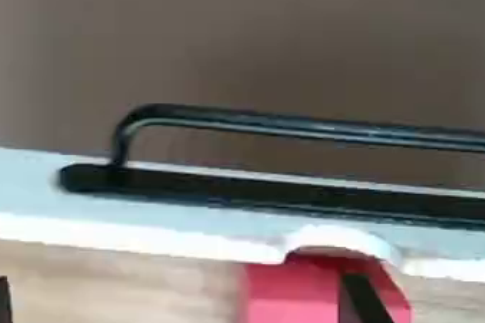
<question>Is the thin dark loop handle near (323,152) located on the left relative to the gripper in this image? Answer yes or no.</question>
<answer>no</answer>
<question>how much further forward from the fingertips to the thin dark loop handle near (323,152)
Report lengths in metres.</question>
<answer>~0.212 m</answer>
